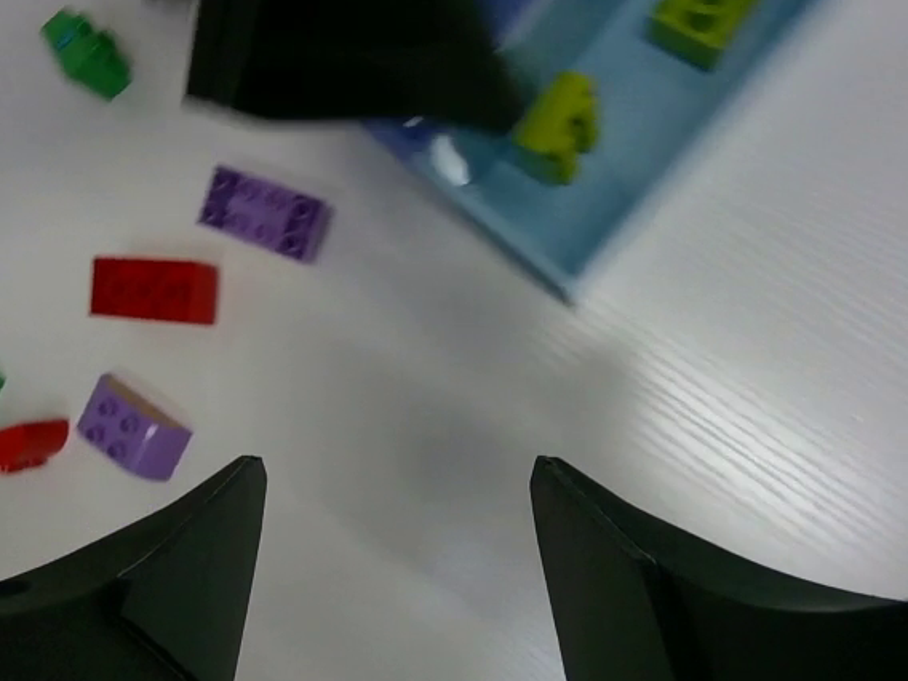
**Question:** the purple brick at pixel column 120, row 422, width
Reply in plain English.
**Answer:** Approximately 3.4 cm.

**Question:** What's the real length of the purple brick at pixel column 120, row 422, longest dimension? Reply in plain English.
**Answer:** It measures roughly 5.7 cm.

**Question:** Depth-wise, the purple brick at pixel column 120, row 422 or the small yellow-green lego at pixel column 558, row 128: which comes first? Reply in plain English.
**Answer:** That's the small yellow-green lego.

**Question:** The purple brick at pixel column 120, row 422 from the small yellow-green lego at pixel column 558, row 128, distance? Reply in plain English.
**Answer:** It comes to 25.2 cm.

